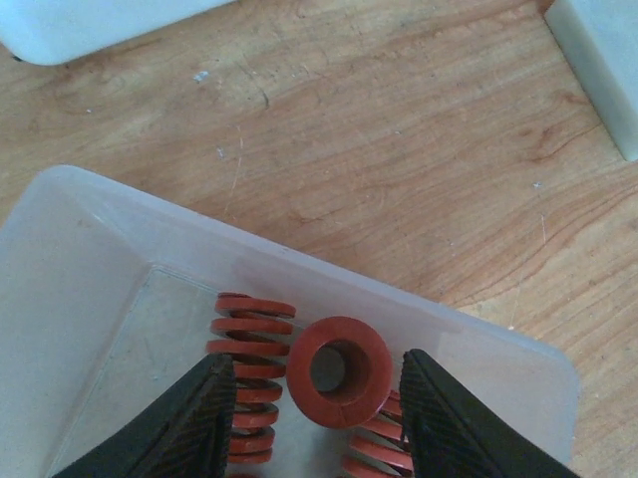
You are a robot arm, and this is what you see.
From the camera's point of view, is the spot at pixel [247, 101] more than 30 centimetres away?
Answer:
nope
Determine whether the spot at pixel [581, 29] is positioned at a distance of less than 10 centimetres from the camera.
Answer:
nope
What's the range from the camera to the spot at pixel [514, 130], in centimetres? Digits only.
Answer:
19.7
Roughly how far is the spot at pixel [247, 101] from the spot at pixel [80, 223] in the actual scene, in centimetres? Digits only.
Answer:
10.8
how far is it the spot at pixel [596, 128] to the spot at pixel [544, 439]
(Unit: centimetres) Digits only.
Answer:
17.8
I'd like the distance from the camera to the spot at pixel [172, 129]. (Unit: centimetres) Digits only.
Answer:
18.2
